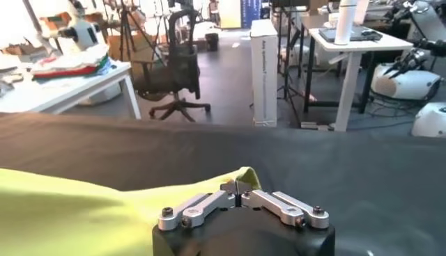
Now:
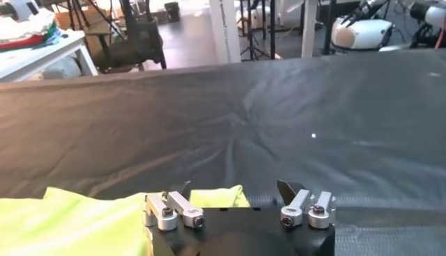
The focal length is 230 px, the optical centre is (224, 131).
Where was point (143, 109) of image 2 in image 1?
[179, 174]
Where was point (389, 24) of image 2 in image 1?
[437, 76]
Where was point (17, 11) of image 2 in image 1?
[78, 35]
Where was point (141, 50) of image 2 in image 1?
[179, 80]
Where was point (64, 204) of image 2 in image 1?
out of view
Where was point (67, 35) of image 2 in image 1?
[116, 66]
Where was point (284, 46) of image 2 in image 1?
[320, 87]
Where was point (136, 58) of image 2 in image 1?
[173, 86]
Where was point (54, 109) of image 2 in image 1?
[93, 156]
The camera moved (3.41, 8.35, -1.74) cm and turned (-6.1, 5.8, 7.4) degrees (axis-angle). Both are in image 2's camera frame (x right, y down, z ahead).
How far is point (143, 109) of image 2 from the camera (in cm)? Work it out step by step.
Match in image 1: (179, 174)
Lens distortion: small
Without the rotation = (179, 174) rotated by (6.1, -5.8, -7.4) degrees = (160, 157)
Shift in y = 157 - 109 = 48 px
Pixels from centre = 157 - 131 = 26 px
Depth = (focal length · move down - pixels from centre · move ahead) / shift = (230 · 8.35 - 26 · (-1.74)) / 48 = (1920.5 - (-45.24)) / 48 = 1965.74 / 48 = 41.0 cm
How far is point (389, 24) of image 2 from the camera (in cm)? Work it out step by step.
Match in image 1: (437, 76)
Lens distortion: small
Without the rotation = (437, 76) rotated by (6.1, -5.8, -7.4) degrees = (394, 30)
Shift in y = 30 - 24 = 6 px, too small to triangulate
Depth by eye ≈ 222.1 cm
